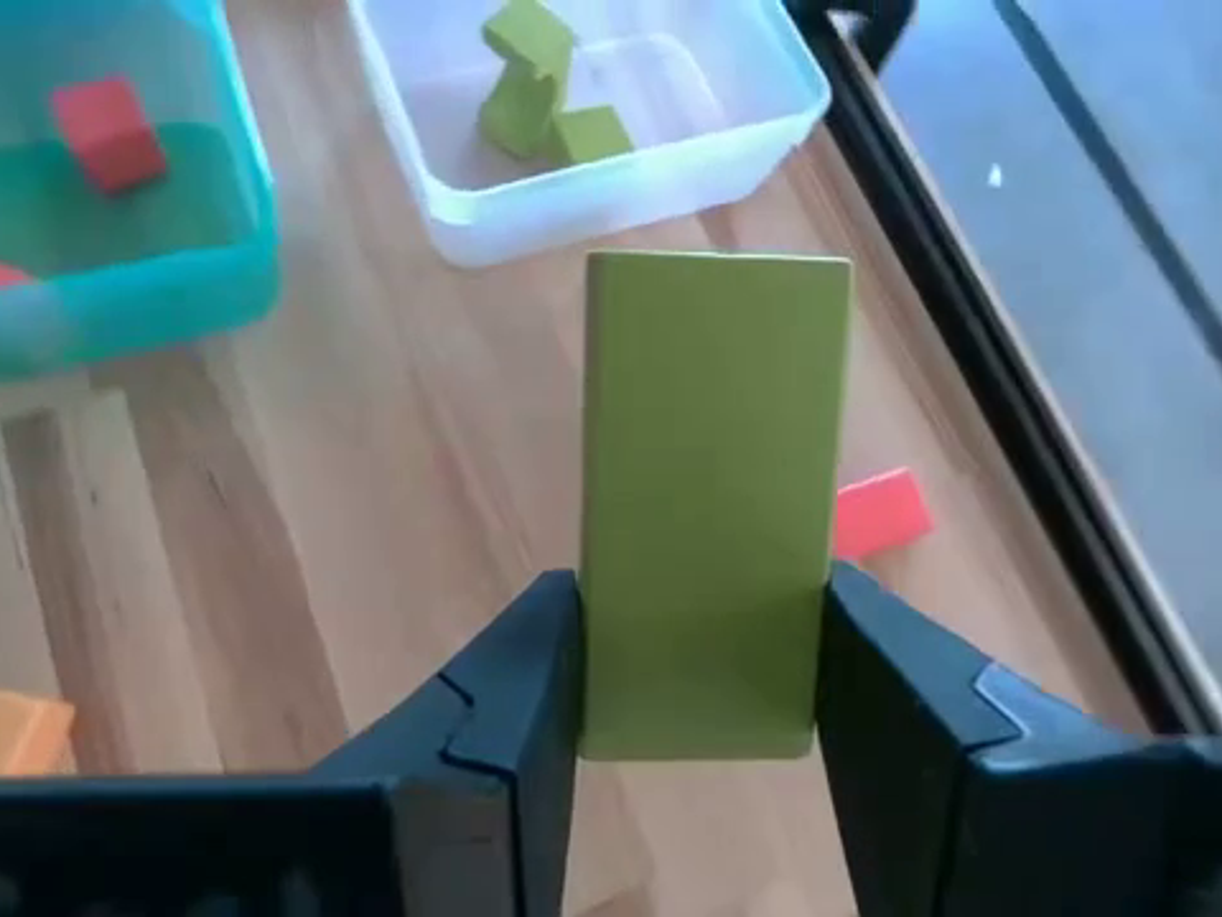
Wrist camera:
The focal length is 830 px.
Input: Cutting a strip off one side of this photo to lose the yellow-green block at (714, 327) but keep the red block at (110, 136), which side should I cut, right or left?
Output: right
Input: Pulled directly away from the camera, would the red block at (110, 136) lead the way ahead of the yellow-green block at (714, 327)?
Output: yes
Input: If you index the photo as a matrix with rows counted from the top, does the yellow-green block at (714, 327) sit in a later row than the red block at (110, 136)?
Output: yes
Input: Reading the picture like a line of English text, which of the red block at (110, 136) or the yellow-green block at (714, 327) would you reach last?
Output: the yellow-green block
